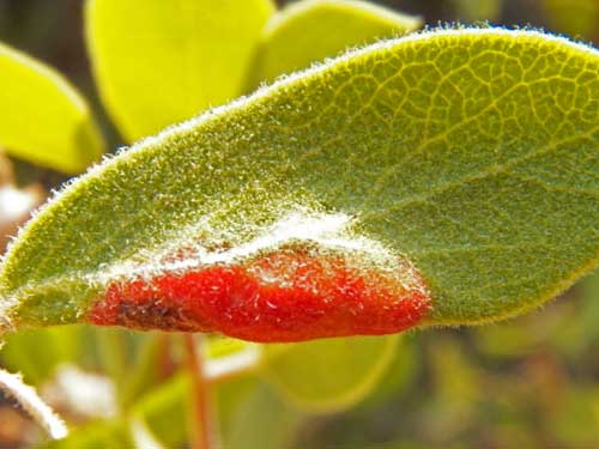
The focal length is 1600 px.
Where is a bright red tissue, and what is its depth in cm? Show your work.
Pixel: (267, 299)
Edge pixels: (92, 307), (428, 299)
Apparent span = sqrt((428 - 92)^2 + (307 - 299)^2) = 336 px
True span ≈ 1.5 cm
Distance from the camera = focal length * true span / apparent span = 1600 * 1.5 / 336 = 7.1 cm
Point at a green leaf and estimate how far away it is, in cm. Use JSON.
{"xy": [328, 370], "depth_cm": 10.4}
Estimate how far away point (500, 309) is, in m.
0.07
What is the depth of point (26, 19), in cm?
13.3
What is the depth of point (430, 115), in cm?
7.0
